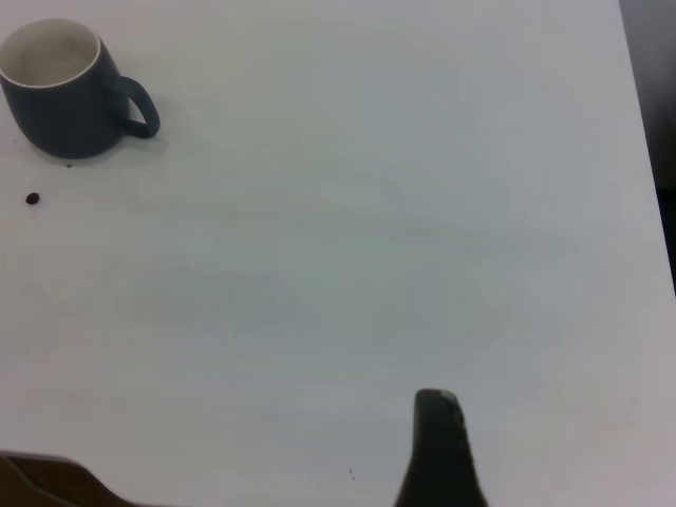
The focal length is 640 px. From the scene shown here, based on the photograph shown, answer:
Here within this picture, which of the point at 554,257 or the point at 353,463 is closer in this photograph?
the point at 353,463

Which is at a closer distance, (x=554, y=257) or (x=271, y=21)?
(x=554, y=257)

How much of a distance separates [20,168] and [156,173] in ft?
0.37

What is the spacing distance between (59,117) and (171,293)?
162mm

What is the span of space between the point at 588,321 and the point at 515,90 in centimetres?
23.8

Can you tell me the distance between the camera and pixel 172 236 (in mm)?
524

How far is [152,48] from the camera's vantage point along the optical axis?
0.62 m

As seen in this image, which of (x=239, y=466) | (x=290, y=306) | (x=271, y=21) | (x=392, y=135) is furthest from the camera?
(x=271, y=21)

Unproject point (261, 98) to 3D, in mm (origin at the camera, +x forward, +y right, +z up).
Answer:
(596, -66, 149)

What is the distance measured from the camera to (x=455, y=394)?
470 millimetres

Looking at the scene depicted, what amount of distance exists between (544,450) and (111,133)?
42.2cm

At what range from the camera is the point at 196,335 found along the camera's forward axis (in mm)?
485

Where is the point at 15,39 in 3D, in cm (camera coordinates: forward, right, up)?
(49.6, -24.3, 16.8)

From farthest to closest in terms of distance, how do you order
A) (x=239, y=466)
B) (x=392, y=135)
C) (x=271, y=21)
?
(x=271, y=21)
(x=392, y=135)
(x=239, y=466)

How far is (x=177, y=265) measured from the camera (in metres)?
0.51

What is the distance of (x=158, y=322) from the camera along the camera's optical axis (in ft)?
1.60

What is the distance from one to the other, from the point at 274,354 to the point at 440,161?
9.03 inches

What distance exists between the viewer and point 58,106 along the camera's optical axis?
49.4cm

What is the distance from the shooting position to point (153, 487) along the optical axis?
43.2 centimetres

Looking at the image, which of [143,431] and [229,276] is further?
[229,276]

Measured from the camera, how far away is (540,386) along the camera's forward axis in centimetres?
47.5

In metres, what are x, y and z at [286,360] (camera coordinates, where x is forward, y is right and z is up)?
(0.477, -0.034, -0.076)

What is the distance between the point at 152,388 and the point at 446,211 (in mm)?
274
